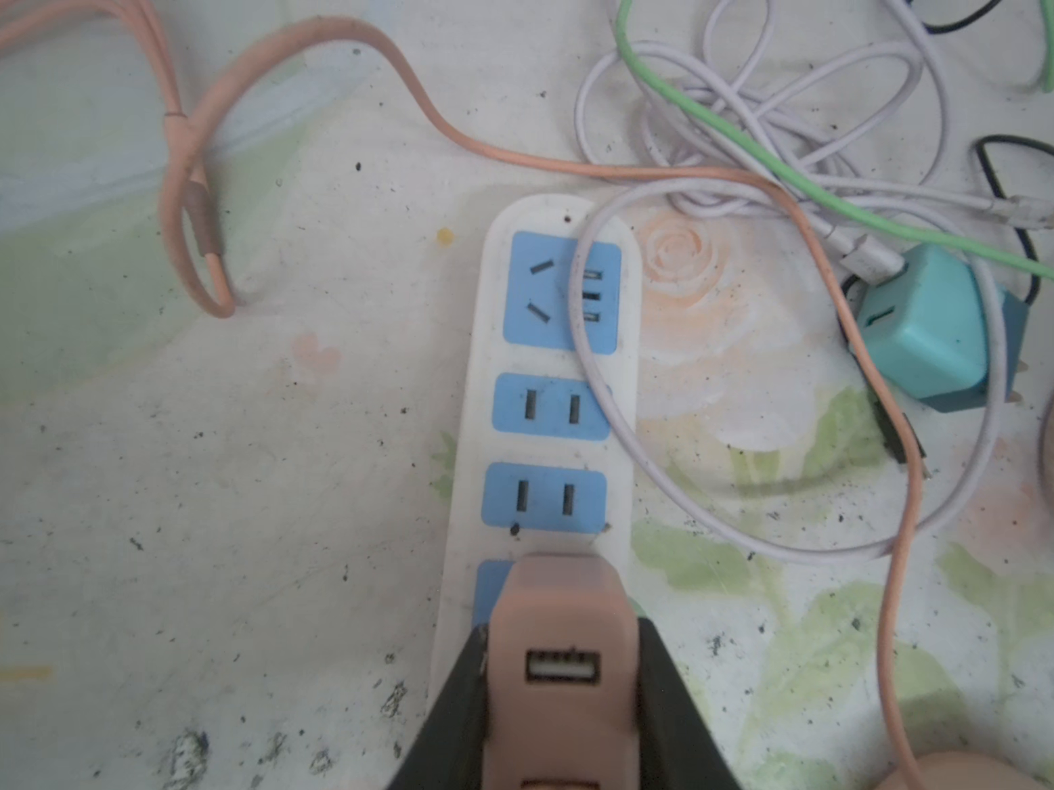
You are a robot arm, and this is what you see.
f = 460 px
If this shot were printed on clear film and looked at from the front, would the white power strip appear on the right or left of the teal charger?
left
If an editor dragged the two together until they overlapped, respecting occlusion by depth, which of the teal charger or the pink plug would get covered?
the teal charger
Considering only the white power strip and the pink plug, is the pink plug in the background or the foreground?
the foreground
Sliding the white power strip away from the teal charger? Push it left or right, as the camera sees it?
left
